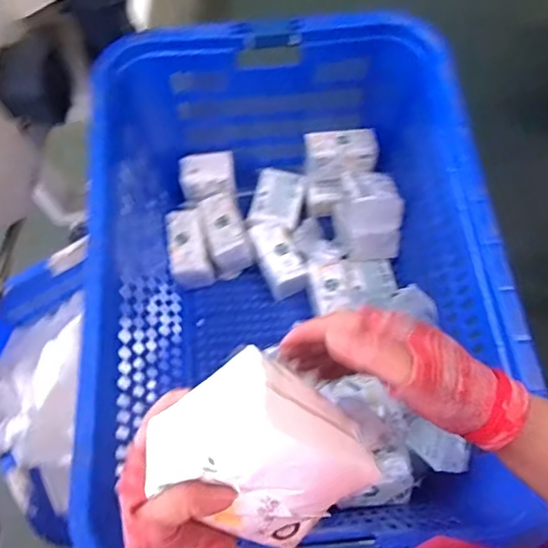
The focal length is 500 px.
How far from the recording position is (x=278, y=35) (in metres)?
0.73

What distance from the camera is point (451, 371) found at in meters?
0.28

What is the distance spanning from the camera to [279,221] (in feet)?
3.05

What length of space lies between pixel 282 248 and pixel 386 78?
1.070 feet

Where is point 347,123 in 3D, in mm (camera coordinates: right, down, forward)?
(135, -275, 919)

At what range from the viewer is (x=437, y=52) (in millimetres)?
703

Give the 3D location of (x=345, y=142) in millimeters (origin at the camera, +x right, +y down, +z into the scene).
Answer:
(130, -240, 912)

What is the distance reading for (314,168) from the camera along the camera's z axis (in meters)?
0.96

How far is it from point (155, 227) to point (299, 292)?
28.5 centimetres

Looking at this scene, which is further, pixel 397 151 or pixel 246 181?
pixel 246 181

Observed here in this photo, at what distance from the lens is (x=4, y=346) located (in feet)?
3.38

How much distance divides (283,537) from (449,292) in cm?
48.7

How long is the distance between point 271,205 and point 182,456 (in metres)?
0.72

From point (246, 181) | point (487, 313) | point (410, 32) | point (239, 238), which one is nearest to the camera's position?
point (487, 313)

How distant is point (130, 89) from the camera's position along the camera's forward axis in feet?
2.44

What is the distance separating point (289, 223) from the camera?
0.95 m

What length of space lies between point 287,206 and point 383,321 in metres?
0.68

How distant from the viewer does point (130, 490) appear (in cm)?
29.0

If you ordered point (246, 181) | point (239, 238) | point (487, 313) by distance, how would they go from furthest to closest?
point (246, 181) → point (239, 238) → point (487, 313)

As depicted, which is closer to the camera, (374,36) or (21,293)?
(374,36)

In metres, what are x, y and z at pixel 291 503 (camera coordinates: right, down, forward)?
(0.010, 0.132, 0.287)

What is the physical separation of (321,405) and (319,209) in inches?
27.99

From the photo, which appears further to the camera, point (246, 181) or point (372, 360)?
point (246, 181)
